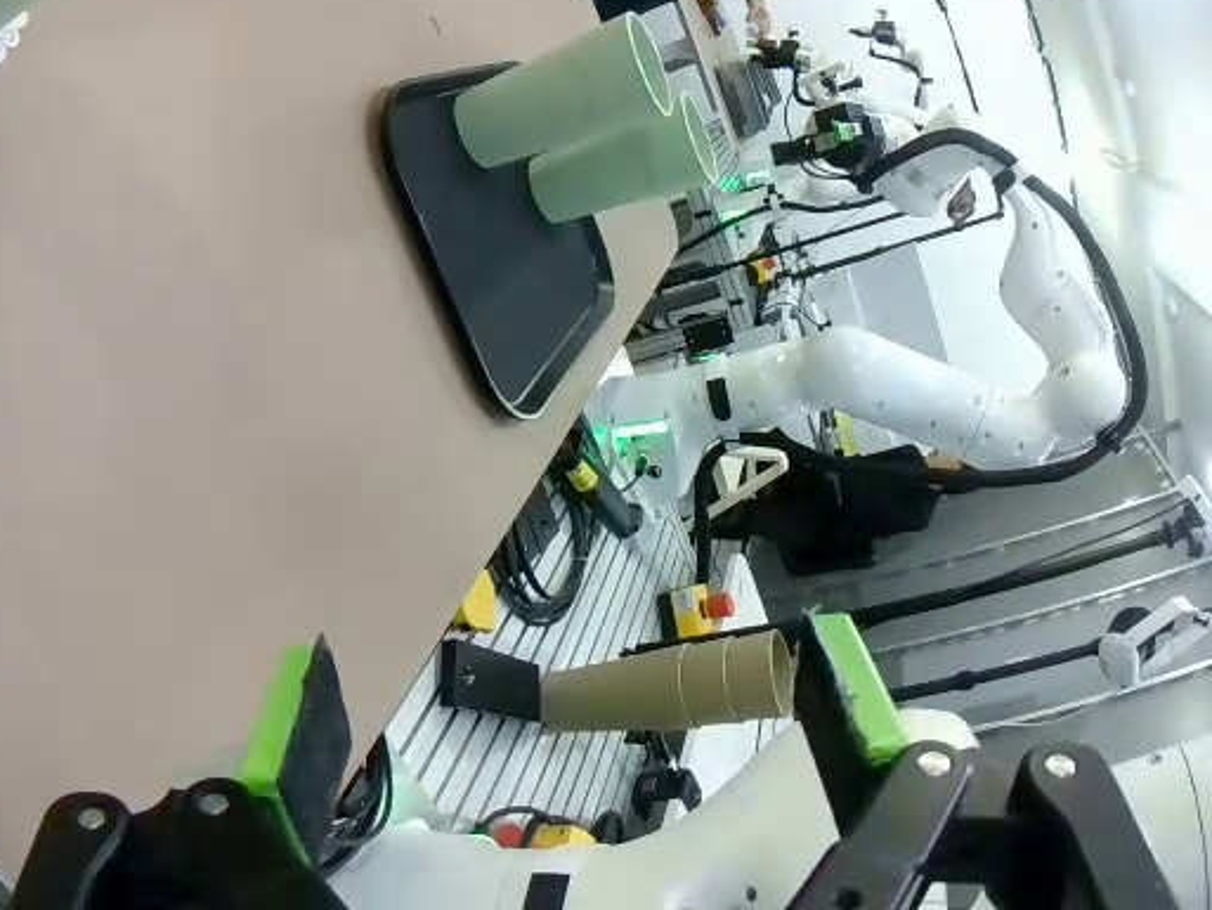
If someone slid the tray seen at (523, 282) over to the mint-green cup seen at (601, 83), would it travel up or down in the frame?
up
Is the width of the mint-green cup greater than 7 inches? Return a boolean.
False
